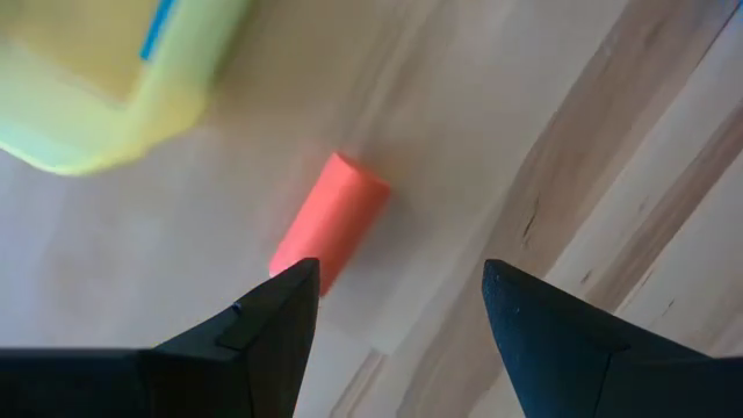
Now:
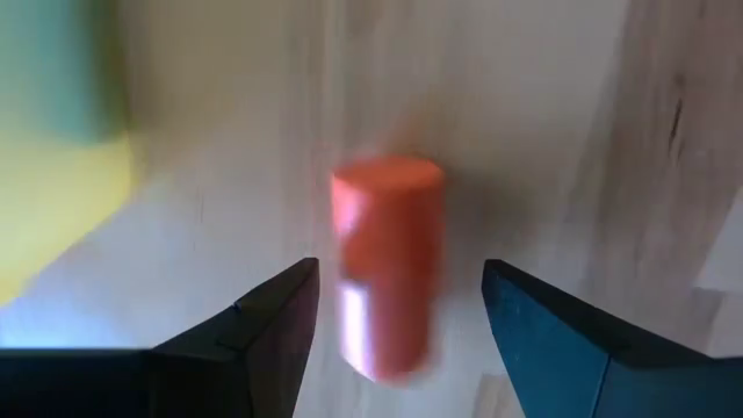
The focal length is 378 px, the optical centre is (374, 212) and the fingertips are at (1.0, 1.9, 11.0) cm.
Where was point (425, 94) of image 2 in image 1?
[409, 141]
